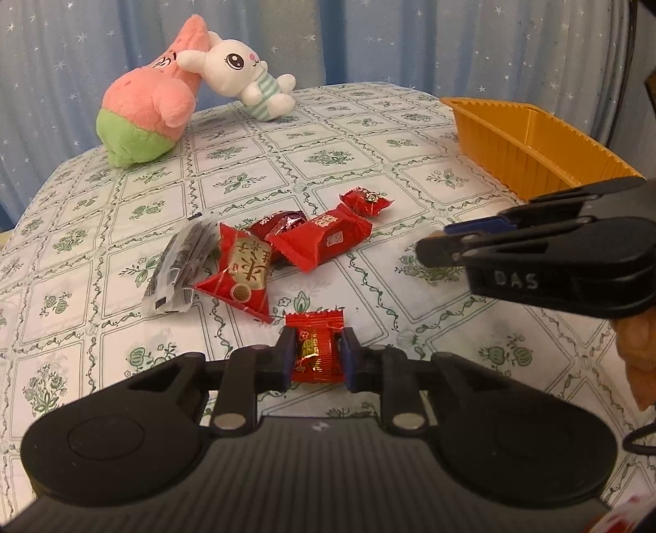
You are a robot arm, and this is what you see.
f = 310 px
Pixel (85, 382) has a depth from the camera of 14.5 centimeters.
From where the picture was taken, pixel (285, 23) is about 51.0 centimeters away.
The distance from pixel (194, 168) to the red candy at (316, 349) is 28.6 centimeters.
